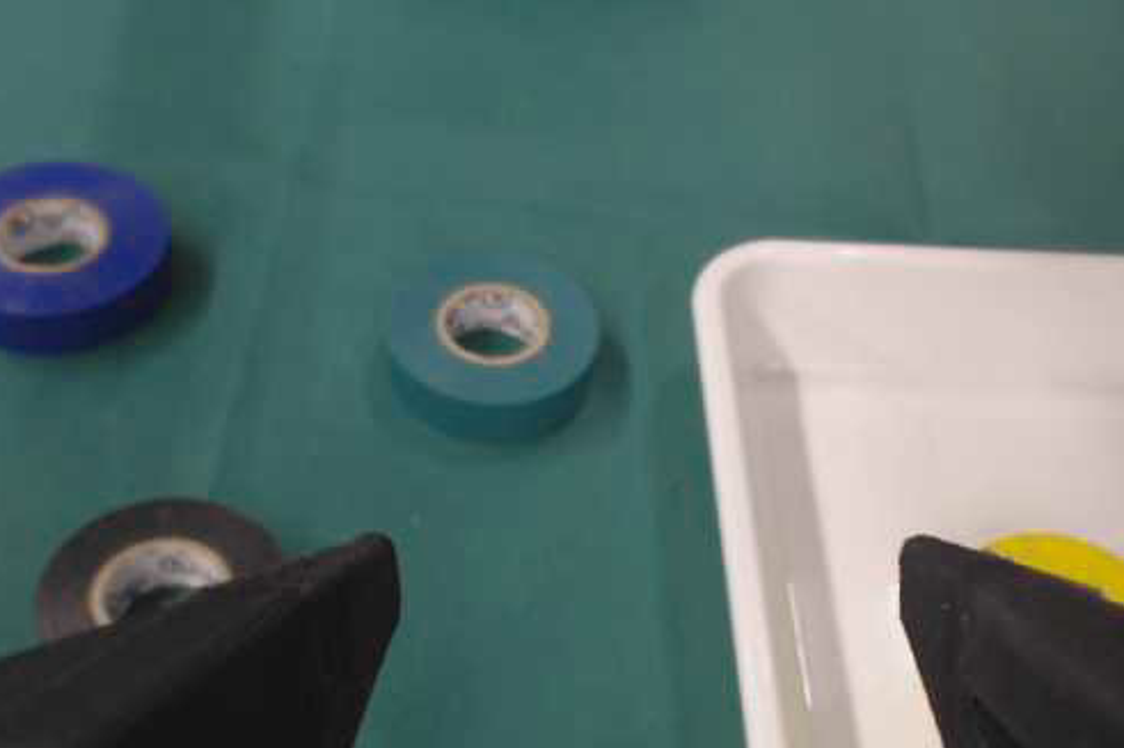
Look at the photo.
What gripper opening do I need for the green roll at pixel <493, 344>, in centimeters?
Roughly 6.6 centimeters
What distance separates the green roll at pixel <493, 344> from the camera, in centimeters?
Roughly 49.0 centimeters
